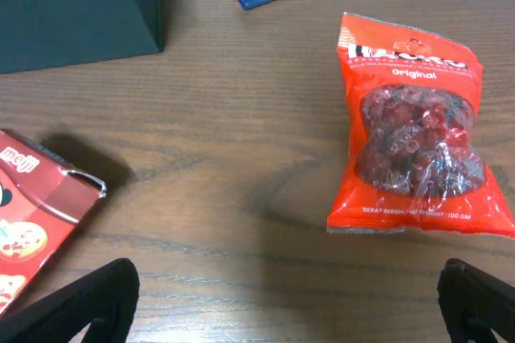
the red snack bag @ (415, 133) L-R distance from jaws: right: 0.077 meters
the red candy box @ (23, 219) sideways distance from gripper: left: 0.138 meters
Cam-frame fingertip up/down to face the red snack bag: up
